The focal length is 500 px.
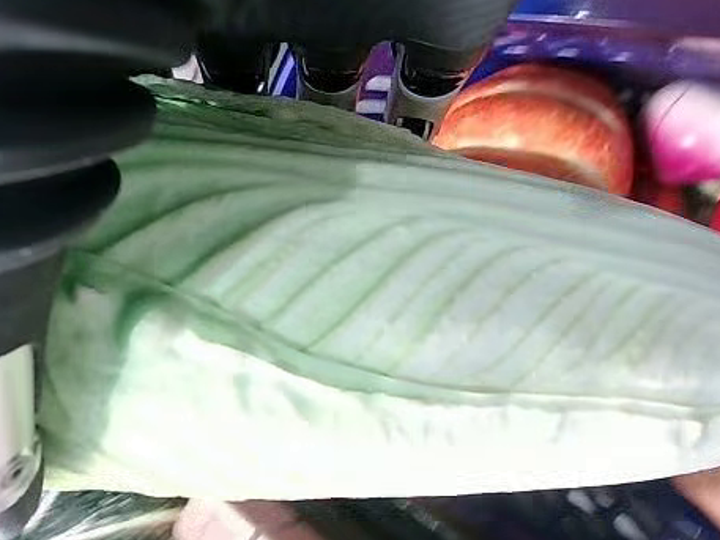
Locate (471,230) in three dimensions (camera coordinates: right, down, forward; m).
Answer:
(0.023, -0.008, 0.111)

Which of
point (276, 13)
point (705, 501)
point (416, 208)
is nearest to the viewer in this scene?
point (276, 13)

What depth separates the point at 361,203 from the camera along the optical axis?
102 millimetres

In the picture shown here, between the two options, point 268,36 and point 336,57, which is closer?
point 268,36

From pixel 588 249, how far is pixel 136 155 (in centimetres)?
10.1

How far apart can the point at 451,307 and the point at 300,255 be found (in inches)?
1.29

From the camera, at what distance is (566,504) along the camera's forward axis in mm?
355

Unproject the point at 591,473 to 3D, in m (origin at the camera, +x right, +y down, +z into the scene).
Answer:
(0.054, 0.048, 0.125)

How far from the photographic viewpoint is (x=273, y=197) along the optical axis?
0.095 metres

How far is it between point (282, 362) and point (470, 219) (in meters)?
0.051

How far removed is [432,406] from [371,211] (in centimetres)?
4.0

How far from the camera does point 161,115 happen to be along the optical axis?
0.095 metres

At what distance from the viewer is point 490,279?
0.359ft

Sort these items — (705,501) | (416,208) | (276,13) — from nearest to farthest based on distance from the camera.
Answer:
(276,13)
(416,208)
(705,501)

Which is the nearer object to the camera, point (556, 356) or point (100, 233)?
point (100, 233)

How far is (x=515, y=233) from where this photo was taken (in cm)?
11.6

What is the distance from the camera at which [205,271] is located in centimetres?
8.5

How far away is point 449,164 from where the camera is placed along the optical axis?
116 millimetres

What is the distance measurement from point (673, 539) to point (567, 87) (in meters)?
0.295

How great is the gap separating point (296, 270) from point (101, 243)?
0.035 metres

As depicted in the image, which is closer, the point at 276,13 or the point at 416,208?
the point at 276,13

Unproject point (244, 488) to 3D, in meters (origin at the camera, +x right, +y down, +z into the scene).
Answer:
(-0.024, 0.046, 0.099)

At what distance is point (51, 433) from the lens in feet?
0.273
